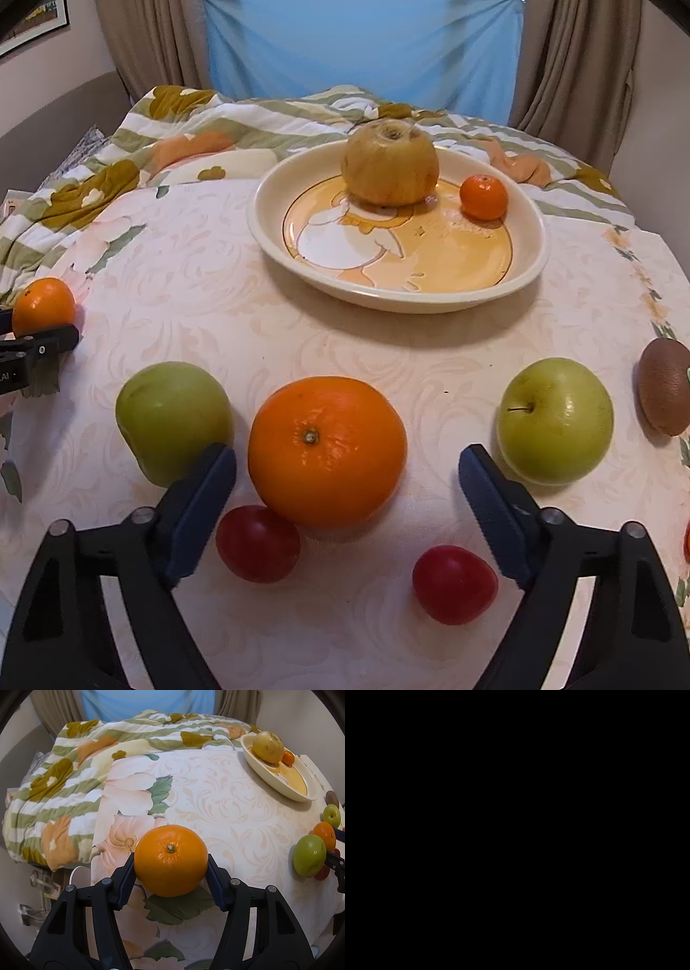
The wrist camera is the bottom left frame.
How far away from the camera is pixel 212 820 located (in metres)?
0.148

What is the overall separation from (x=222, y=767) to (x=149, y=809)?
0.140 meters

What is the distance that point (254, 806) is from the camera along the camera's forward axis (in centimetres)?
15.6

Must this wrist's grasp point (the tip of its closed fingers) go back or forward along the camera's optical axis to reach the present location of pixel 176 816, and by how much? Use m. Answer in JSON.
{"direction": "forward", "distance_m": 0.021}

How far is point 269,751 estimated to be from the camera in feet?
0.568

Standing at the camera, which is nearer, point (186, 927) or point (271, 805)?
point (186, 927)

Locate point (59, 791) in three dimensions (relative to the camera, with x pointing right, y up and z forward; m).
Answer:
(-0.561, 0.153, 0.474)

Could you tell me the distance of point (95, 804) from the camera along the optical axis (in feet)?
1.312

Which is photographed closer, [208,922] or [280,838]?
[208,922]

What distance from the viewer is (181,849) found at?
8.4cm

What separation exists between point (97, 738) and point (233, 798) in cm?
74.1

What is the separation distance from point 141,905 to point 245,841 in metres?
0.129

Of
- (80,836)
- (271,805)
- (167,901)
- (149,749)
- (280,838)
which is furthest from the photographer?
(149,749)

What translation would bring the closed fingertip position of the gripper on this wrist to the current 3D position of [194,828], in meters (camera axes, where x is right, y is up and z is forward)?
(0.024, 0.027, 0.013)

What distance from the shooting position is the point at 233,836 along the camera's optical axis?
137 mm

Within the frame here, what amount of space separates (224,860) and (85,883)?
14.1cm

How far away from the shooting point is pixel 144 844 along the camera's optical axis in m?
0.090

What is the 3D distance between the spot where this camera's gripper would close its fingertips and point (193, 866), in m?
0.050

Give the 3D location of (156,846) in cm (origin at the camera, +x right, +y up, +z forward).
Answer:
(-1.0, -1.6, 8.5)

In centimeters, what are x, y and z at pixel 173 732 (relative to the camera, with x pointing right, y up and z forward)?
(0.7, 45.2, 56.2)

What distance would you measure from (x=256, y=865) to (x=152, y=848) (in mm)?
114

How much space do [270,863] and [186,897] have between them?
0.104 metres

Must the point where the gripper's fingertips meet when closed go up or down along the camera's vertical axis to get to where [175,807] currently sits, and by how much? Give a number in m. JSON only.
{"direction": "up", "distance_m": 0.052}

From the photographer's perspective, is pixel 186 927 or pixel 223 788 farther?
pixel 223 788

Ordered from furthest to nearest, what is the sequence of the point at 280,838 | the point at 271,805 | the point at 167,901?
the point at 271,805, the point at 280,838, the point at 167,901

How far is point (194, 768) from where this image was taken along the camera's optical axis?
0.196 metres

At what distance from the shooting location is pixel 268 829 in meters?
0.138
